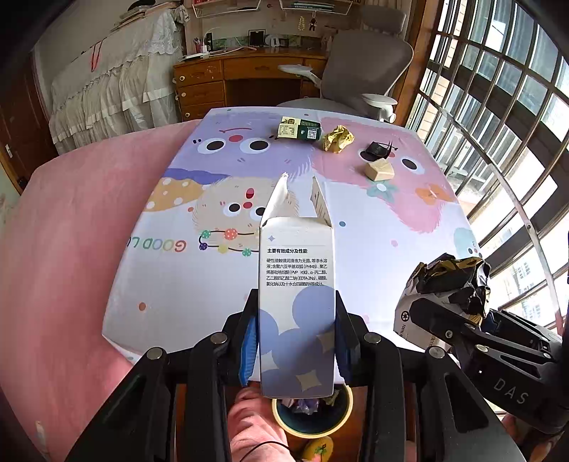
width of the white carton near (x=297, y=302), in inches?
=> Roughly 1.4 in.
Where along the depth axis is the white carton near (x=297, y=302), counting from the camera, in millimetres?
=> Looks like 96 mm.
